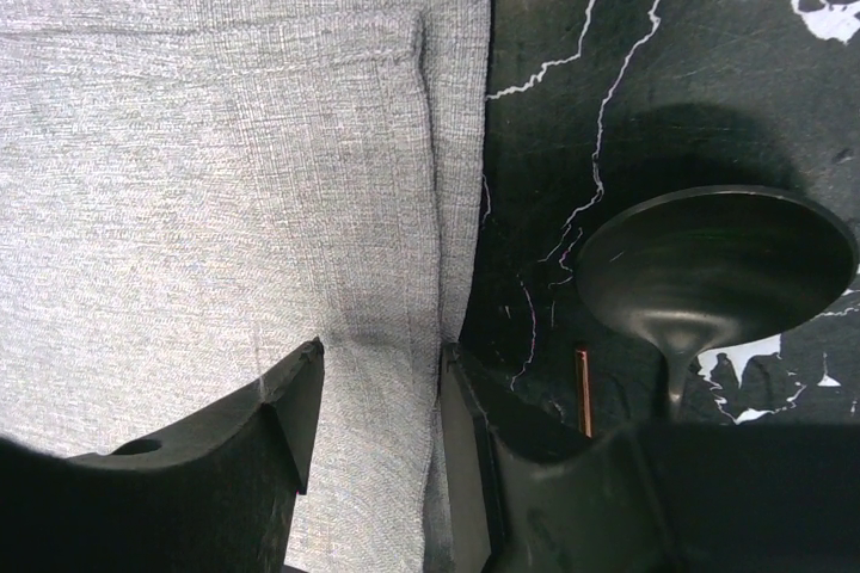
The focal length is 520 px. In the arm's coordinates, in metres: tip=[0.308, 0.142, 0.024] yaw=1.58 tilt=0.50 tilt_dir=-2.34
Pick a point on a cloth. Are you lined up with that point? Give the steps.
Cloth: pixel (190, 179)
Where the gripper would land: (389, 335)
Gap right in the image ~ -0.062 m
Gap up in the image ~ 0.043 m
Image right, in the arm's axes = (cos(yaw), sin(yaw)) = (cos(1.58), sin(1.58)) = (-0.009, 1.000)
Image up, in the arm's axes = (-sin(yaw), cos(yaw)) = (-1.000, -0.009)
Move = gap right * image right + gap up * image up = -0.062 * (-0.009, 1.000) + 0.043 * (-1.000, -0.009) = (-0.042, -0.062) m
Target = tip + move = (0.308, 0.142) + (-0.042, -0.062) = (0.266, 0.080) m
Distance to move = sqrt((-0.042)**2 + (-0.062)**2) = 0.075 m
Lined up (within 0.02 m)? 0.075 >= 0.02, so no
